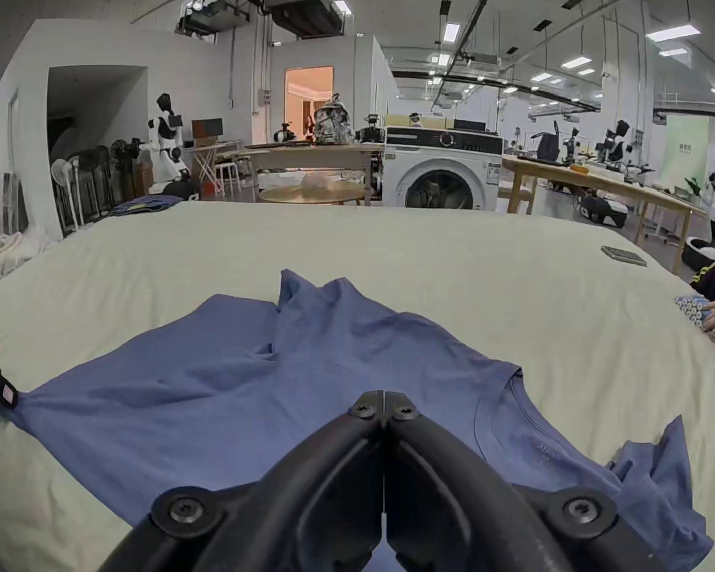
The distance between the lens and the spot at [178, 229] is 0.720 meters.
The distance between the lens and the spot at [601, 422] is 0.203 meters.
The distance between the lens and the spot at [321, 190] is 1.830 meters.
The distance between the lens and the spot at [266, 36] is 4.477 meters.
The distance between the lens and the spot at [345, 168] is 1.541 meters.
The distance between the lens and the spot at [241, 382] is 0.287 meters.
